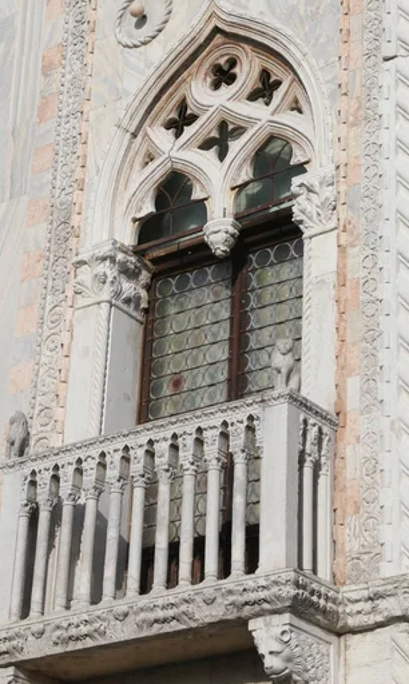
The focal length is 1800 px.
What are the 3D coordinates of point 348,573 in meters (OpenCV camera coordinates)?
(0.82, 1.32, 10.29)

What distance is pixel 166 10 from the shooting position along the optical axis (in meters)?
13.0

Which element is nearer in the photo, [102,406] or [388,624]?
[388,624]

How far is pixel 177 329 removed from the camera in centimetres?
1230

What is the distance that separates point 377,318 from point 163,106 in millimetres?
2785

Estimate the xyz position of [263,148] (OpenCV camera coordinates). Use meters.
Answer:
(0.41, -1.32, 12.31)

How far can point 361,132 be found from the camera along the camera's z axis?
1153cm

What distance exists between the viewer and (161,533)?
34.7 feet

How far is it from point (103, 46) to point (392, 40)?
8.45ft

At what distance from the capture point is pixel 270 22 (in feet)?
40.4

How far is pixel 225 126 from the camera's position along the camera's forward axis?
494 inches

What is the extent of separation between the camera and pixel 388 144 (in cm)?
1133

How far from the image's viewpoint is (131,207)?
41.5 feet

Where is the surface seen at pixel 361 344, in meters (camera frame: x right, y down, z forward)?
(0.95, 0.01, 10.91)

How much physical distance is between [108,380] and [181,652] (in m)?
2.21

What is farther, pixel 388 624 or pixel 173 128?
pixel 173 128

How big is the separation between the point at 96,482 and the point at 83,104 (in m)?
3.38

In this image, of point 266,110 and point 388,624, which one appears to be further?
point 266,110

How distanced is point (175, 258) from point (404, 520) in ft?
10.2

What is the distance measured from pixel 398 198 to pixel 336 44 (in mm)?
1401

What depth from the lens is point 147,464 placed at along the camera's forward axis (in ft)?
35.4
